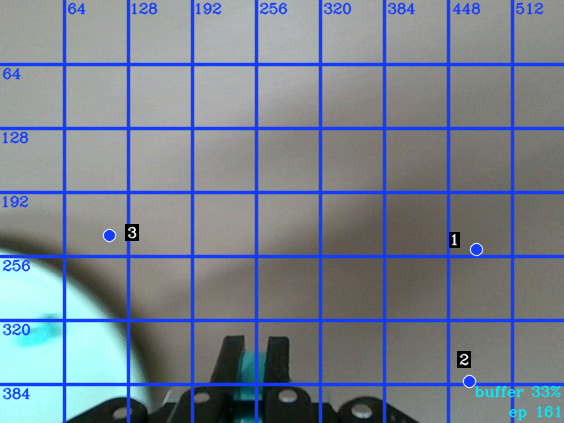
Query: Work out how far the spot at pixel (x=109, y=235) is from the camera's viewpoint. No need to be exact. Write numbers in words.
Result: Two hundred sixty millimetres
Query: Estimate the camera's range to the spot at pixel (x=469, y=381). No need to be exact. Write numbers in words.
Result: Two hundred seventy-six millimetres
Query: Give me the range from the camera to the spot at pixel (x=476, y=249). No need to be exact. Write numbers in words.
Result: Two hundred fifty-two millimetres
